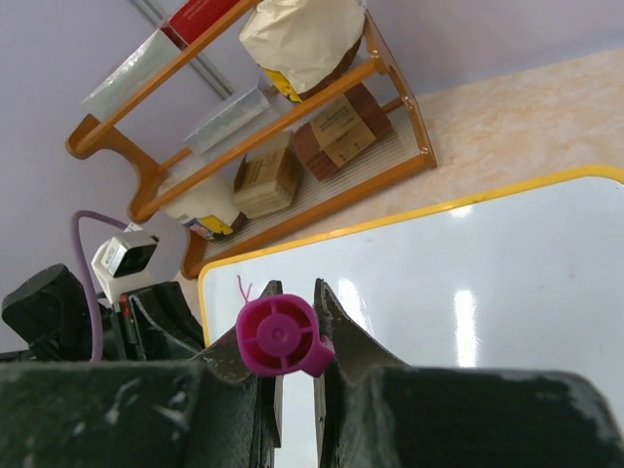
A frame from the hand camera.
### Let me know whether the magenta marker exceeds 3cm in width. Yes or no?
no

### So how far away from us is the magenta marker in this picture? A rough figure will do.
about 7cm

